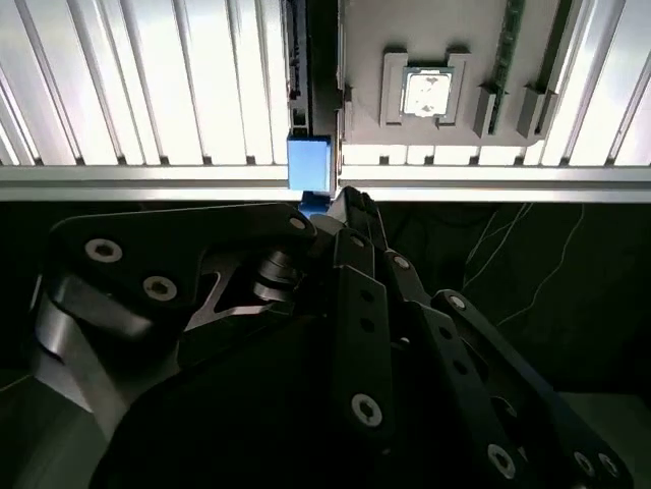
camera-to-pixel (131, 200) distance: 385 millimeters.
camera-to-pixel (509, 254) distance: 1420 millimeters.
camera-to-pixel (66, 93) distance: 331 millimeters.
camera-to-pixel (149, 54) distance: 313 millimeters.
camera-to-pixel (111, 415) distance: 68 millimeters.
